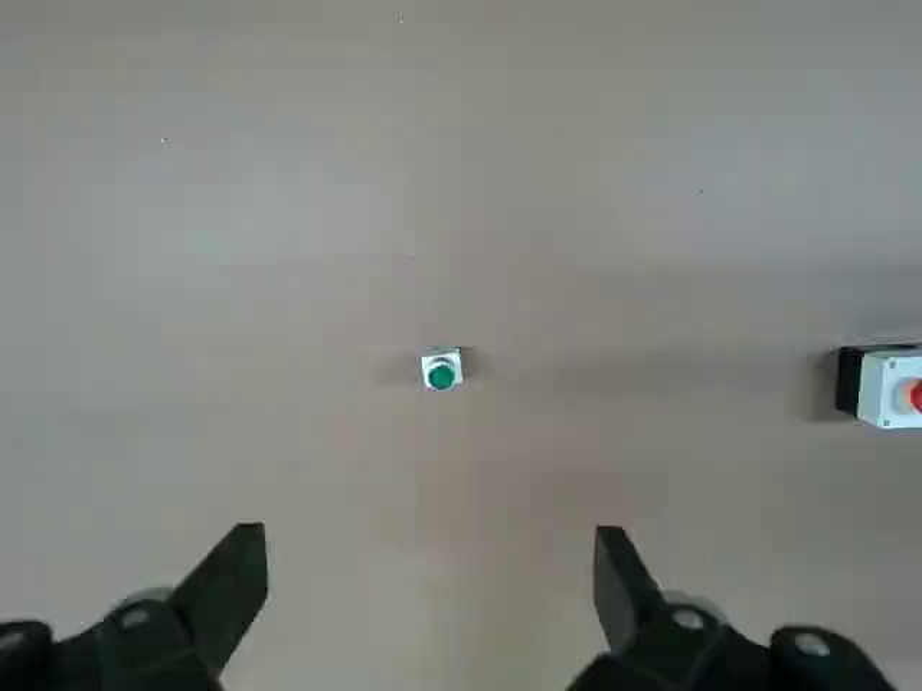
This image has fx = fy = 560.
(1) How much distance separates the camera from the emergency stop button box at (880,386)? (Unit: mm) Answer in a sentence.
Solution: The distance between the lens and the emergency stop button box at (880,386) is 541 mm.
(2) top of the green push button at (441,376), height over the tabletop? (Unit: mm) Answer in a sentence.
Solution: Measured up from the tabletop, the highest point of the green push button at (441,376) is at 55 mm.
